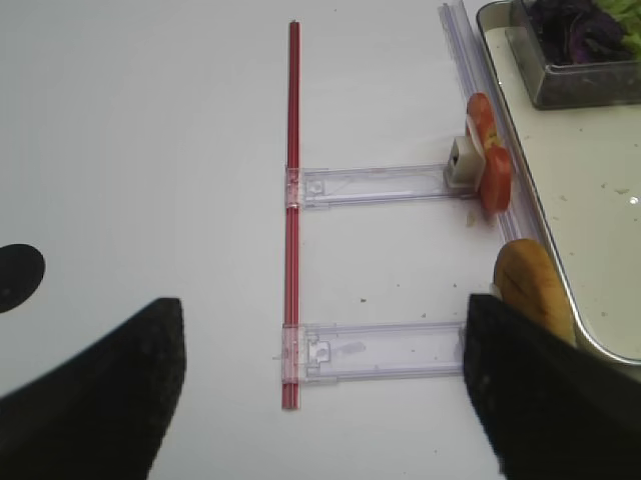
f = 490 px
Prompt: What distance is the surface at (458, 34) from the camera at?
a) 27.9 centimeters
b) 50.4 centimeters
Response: b)

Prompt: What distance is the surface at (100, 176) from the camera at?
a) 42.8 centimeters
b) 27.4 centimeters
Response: a)

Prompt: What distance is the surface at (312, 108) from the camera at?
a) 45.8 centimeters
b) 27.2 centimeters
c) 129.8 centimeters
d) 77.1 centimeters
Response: a)

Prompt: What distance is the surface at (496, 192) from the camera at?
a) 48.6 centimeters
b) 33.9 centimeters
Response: b)

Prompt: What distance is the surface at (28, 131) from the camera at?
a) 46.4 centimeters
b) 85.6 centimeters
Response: a)

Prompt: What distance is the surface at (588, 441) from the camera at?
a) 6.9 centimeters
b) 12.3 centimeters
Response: a)

